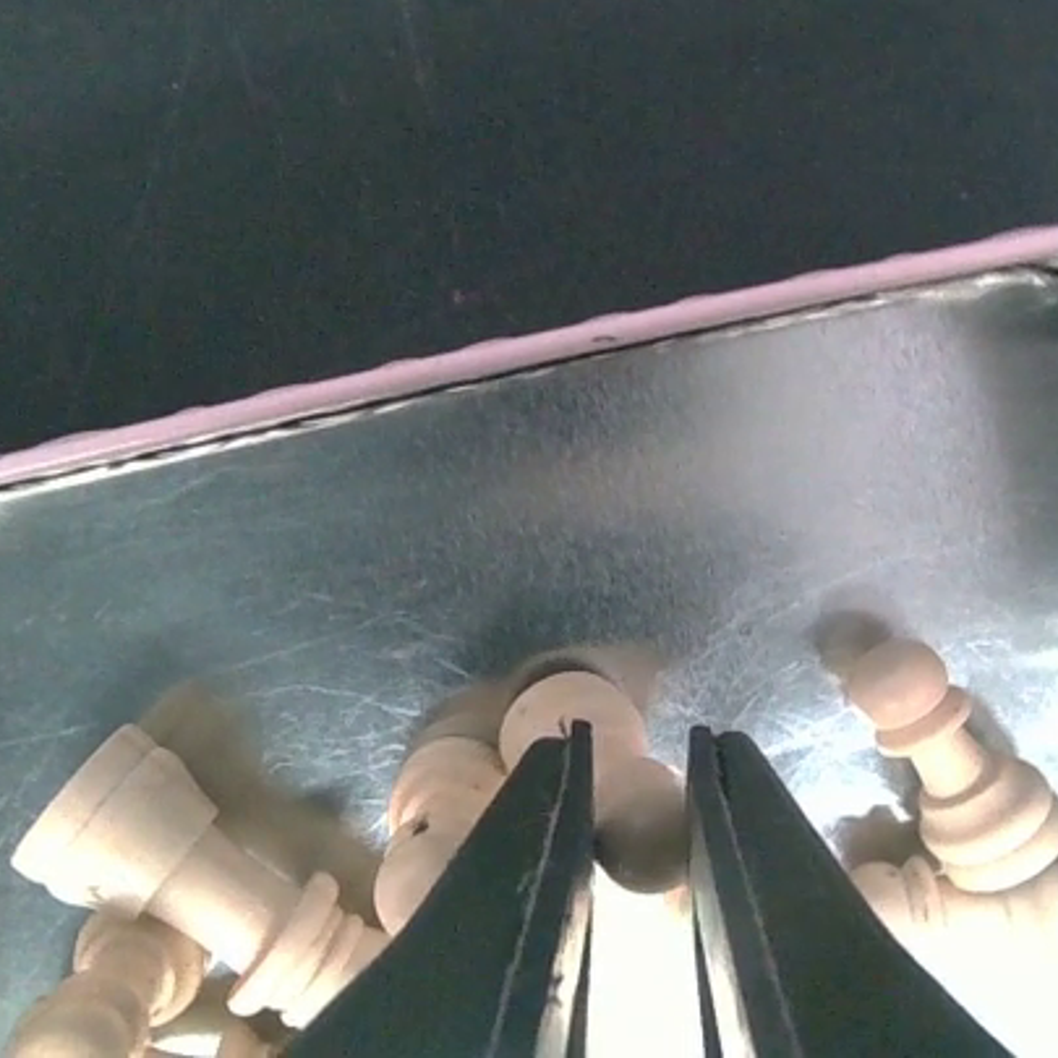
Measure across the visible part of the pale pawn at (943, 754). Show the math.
Actual size ~ 3.0 cm
Edges: (869, 650), (1030, 876)
Size in pixels = sqrt((1030 - 869)**2 + (876 - 650)**2) = 277 px
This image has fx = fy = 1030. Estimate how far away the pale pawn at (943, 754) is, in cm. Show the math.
Depth = focal length * actual size / size in pixels = 1030 * 3.0 / 277 = 11.2 cm
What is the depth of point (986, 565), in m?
0.127
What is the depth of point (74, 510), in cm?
12.3
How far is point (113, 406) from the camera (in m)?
0.125
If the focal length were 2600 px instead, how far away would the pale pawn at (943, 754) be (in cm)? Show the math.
Depth = focal length * actual size / size in pixels = 2600 * 3.0 / 277 = 28.2 cm
